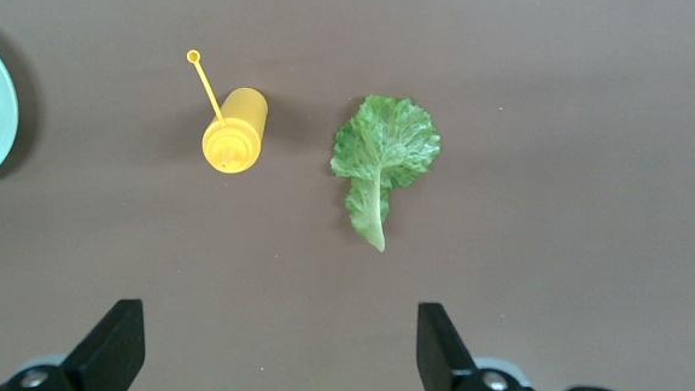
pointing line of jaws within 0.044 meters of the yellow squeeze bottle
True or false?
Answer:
False
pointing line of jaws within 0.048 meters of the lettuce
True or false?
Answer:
False
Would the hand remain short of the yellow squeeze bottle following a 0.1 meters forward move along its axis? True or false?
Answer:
True
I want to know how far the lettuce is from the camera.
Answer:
0.513 meters
